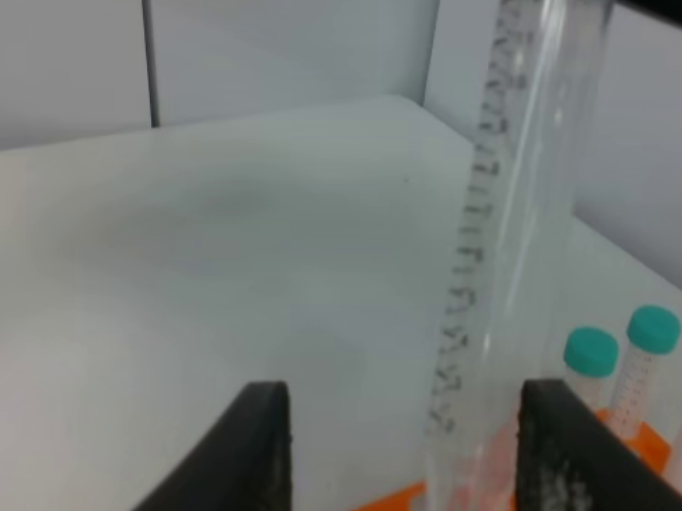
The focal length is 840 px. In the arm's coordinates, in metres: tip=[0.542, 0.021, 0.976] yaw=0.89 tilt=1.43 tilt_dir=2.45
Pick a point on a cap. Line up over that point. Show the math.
Cap: at (590, 350)
Where the gripper would land: below the image
Gap right in the image ≈ 0.104 m
Gap up in the image ≈ 0.180 m
Image right, in the arm's axes = (cos(yaw), sin(yaw)) = (cos(0.89), sin(0.89)) = (0.629, 0.777)
Image up, in the arm's axes = (-sin(yaw), cos(yaw)) = (-0.777, 0.629)
Move = gap right × image right + gap up × image up = 0.104 × (0.629, 0.777) + 0.180 × (-0.777, 0.629) = (-0.074, 0.194) m
New position = tip + move = (0.542, 0.021) + (-0.074, 0.194) = (0.468, 0.215) m
Length of the move = √((-0.074)² + 0.194²) = 0.208 m
Lined up to begin with (within 0.02 m)? 0.208 ≥ 0.02, so no
